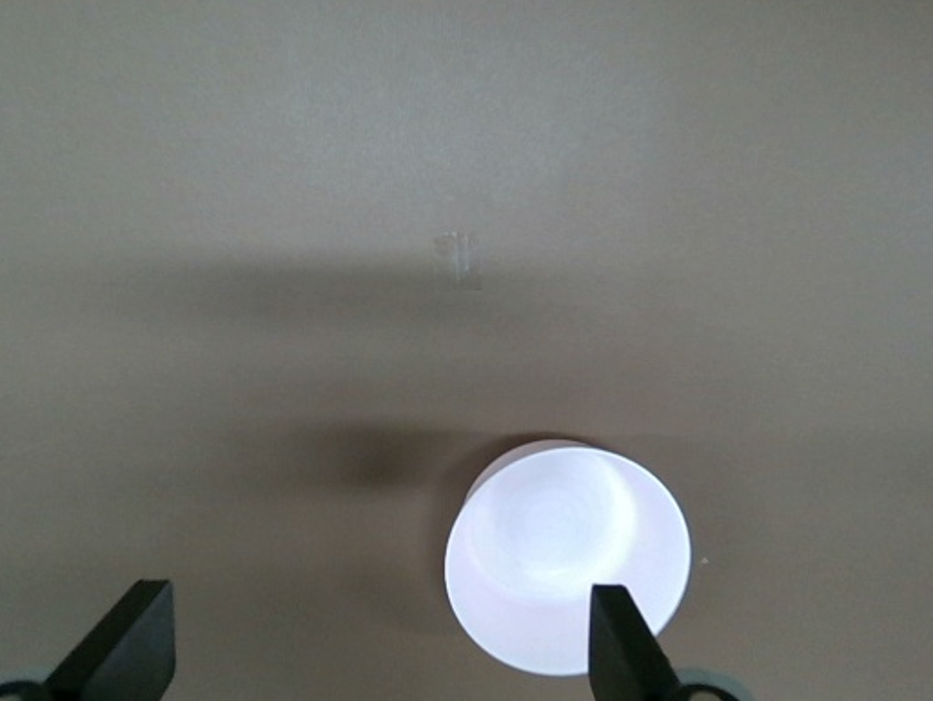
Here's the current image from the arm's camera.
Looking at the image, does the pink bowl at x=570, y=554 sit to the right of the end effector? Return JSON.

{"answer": true}

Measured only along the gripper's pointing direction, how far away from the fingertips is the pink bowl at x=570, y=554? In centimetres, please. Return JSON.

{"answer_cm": 21.6}

